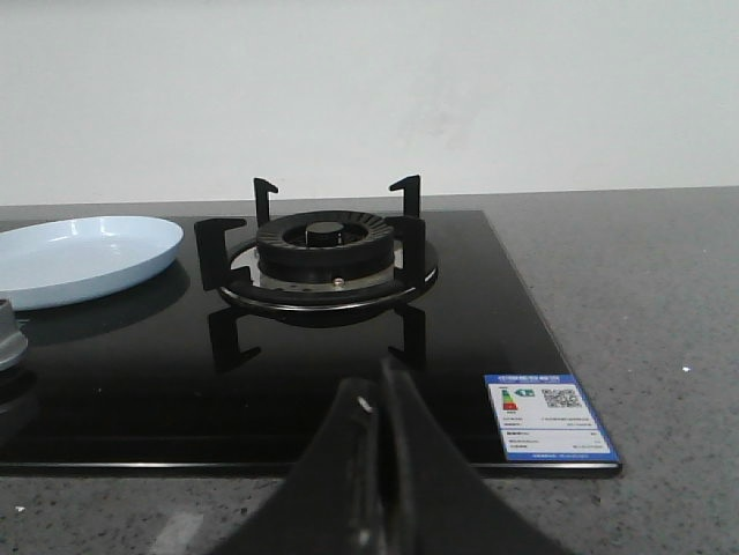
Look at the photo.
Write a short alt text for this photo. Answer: A black gas hob with a single visible burner sits on a speckled grey countertop beside a pale blue plate.
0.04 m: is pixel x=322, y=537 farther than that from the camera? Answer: yes
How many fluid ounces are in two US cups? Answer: 16 fluid ounces
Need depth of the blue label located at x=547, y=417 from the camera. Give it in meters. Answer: ~0.264 m
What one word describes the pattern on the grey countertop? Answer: Speckled
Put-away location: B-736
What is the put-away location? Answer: The put-away location is B-736.
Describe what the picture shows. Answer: A glossy black gas cooktop is set on a grey counter against a white wall, with a light-coloured round dish on its left side and dark gripper fingers at the bottom of the view.
